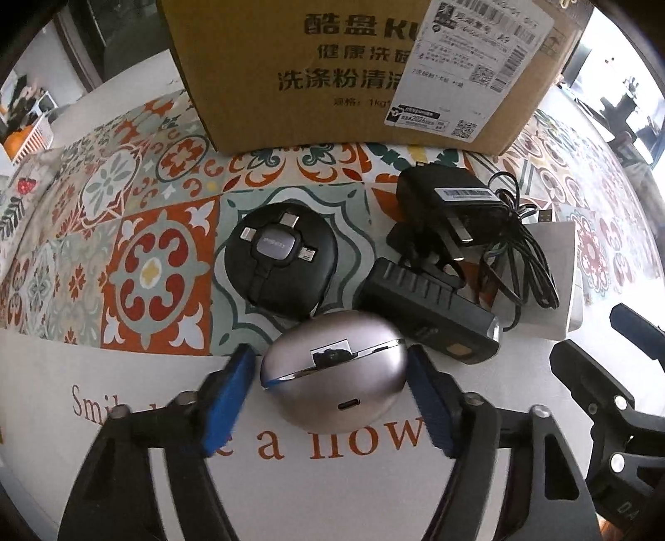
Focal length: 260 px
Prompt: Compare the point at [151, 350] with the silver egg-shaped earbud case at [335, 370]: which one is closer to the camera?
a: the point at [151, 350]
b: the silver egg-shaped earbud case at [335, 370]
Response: b

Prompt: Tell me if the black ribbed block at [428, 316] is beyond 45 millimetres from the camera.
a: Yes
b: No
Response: a

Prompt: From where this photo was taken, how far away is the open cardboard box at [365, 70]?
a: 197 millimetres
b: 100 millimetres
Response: b

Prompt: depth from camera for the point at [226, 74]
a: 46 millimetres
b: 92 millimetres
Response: b

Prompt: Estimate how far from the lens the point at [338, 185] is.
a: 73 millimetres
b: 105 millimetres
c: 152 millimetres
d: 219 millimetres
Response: c

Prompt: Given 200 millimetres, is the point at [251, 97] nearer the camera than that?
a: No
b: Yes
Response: b

